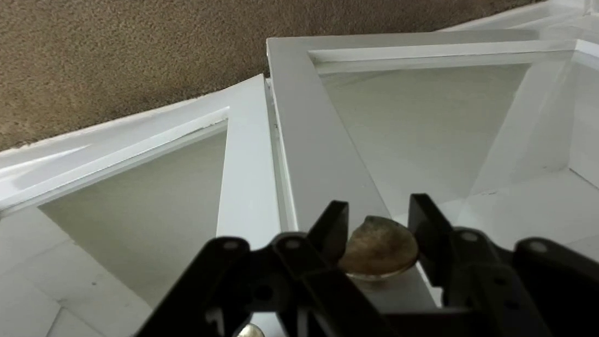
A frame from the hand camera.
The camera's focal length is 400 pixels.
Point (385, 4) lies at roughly 67.1 cm from the camera.
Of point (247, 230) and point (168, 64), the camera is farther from point (168, 64).
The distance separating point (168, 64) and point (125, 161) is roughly 19.8 cm.
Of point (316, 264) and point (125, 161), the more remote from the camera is point (125, 161).
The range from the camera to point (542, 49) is 64.0 cm.
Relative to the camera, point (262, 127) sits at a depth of 44.5 cm.
